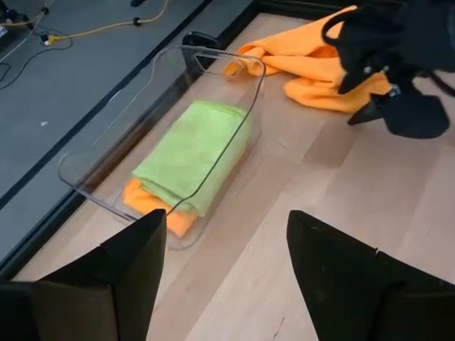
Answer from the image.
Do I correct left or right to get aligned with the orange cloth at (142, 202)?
Left
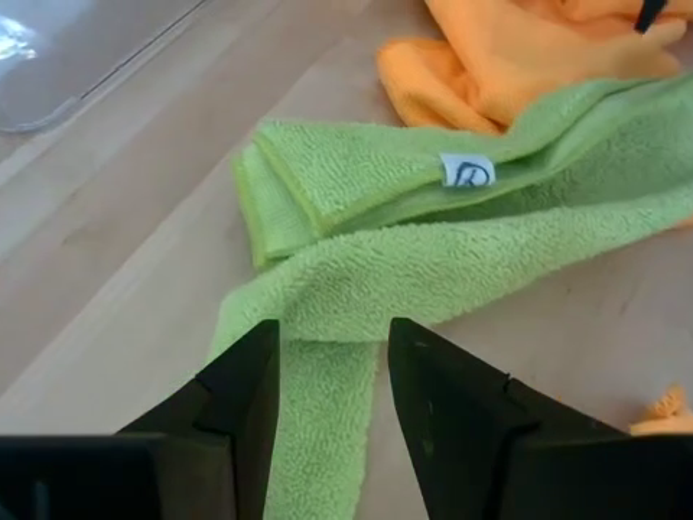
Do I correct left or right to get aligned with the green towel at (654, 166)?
Right
